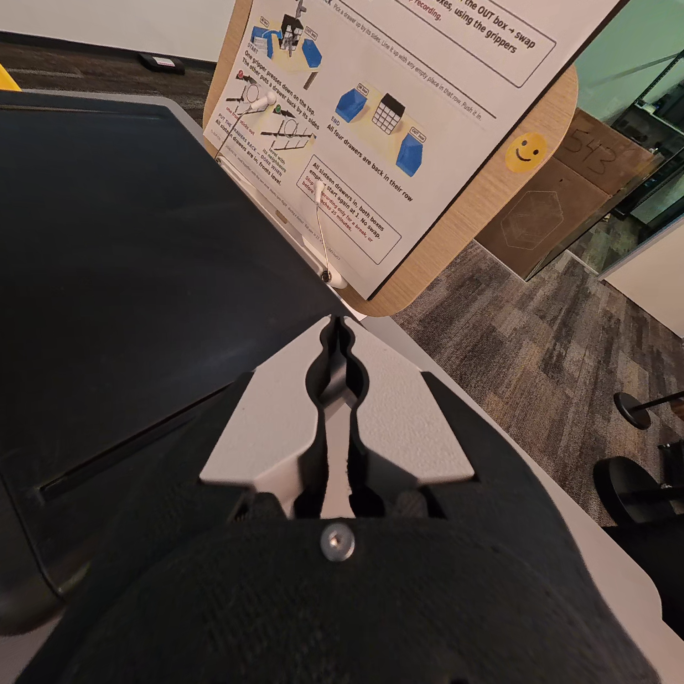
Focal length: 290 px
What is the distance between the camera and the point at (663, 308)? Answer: 110.4 inches
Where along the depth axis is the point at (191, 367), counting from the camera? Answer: 4.7 inches
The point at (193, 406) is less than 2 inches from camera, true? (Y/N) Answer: N
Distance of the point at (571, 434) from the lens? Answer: 60.7 inches
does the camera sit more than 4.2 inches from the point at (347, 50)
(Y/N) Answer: Y
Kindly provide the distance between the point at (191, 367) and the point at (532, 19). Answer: 11.7 inches
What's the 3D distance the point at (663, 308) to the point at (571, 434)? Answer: 95.7 inches
